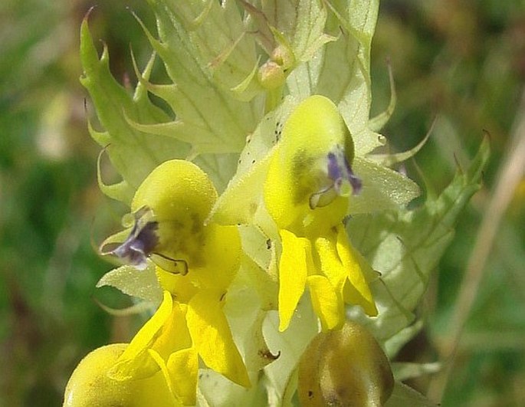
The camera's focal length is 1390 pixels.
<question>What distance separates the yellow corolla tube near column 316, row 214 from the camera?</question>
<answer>Estimated at 7.6 centimeters.</answer>
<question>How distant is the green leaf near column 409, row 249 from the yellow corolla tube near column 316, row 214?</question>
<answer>Somewhere around 1.5 centimeters.</answer>
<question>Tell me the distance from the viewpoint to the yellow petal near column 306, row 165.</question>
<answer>Its depth is about 7.6 centimeters.</answer>
